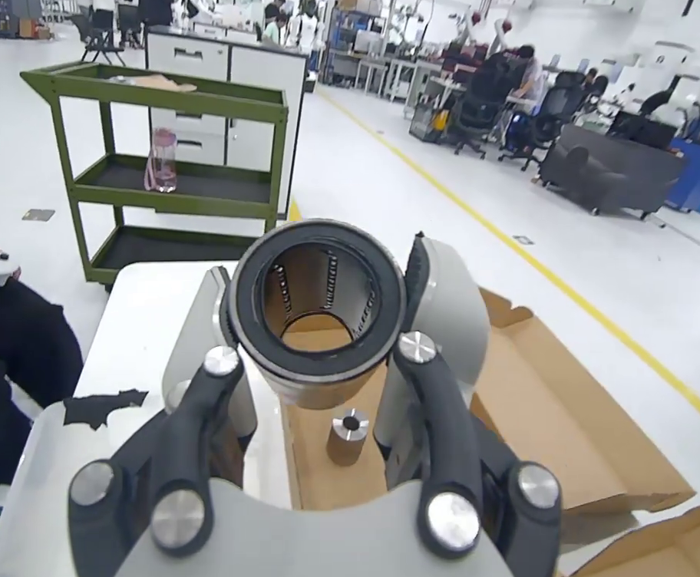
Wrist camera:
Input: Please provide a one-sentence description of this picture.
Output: A robotic gripper holds a hollow cylindrical metal part above a white surface and cardboard boxes, with a green cart, desks and people in a bright workspace behind it.
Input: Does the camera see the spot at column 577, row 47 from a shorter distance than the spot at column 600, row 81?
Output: No
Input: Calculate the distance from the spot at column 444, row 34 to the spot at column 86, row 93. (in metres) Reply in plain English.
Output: The 3D distance between the spot at column 444, row 34 and the spot at column 86, row 93 comes to 5.80m.
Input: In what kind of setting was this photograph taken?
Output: It was taken in a bright indoor laboratory or workshop with a white floor.
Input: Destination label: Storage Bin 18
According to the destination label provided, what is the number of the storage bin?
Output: The storage bin number is 18.
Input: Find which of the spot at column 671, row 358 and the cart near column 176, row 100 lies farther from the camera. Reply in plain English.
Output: Comparing the spot at column 671, row 358 with the cart near column 176, row 100, the object at greater depth is the spot at column 671, row 358.
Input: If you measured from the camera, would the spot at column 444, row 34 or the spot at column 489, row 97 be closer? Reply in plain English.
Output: Looking at the spot at column 444, row 34 and the spot at column 489, row 97, the camera sits closer to the spot at column 489, row 97.
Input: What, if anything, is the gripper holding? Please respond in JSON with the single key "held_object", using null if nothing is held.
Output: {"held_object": "hollow cylindrical metal part with a black ring at its end"}
